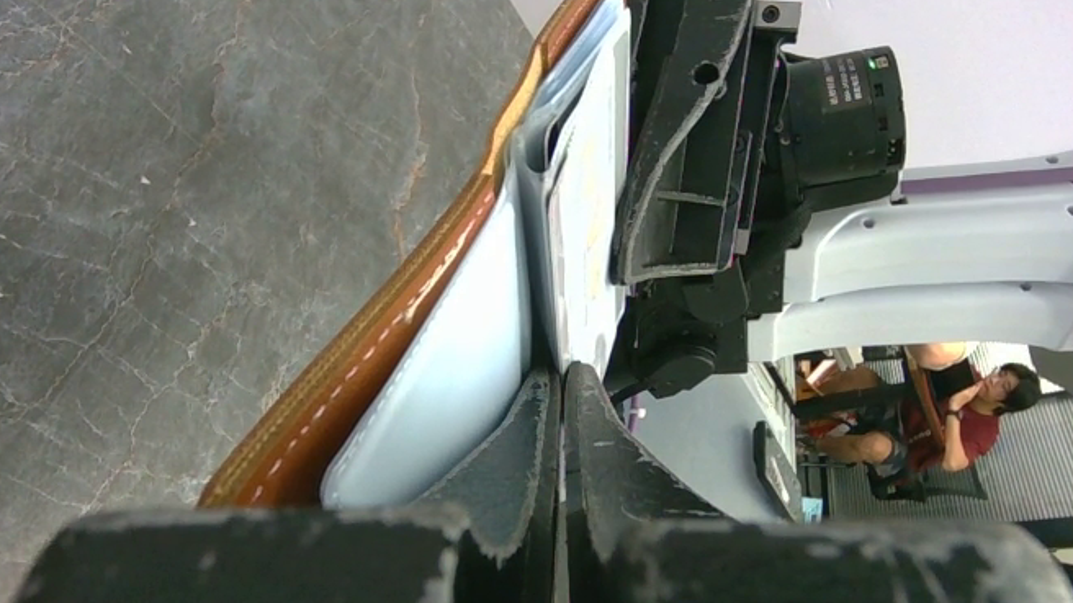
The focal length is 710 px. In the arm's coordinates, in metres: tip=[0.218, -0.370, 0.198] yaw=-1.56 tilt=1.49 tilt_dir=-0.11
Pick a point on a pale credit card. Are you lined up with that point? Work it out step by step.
Pale credit card: pixel (589, 203)
Where the gripper would land, going straight down: (114, 507)
Offset right in the picture: about -0.006 m (measured parallel to the ground, though from here the point appears right of the landing spot)
Offset up in the picture: about 0.037 m
Picture right, in the arm's axes = (cos(yaw), sin(yaw)) = (cos(-1.56), sin(-1.56)) = (0.011, -1.000)
Picture up, in the arm's axes = (-sin(yaw), cos(yaw)) = (1.000, 0.011)
Move = offset right * picture right + offset up * picture up = -0.006 * (0.011, -1.000) + 0.037 * (1.000, 0.011) = (0.037, 0.006) m
Goal = tip + move = (0.218, -0.370) + (0.037, 0.006) = (0.255, -0.364) m
Length of the move = sqrt(0.037^2 + 0.006^2) = 0.037 m
Lined up (within 0.02 m)? 0.037 >= 0.02, so no
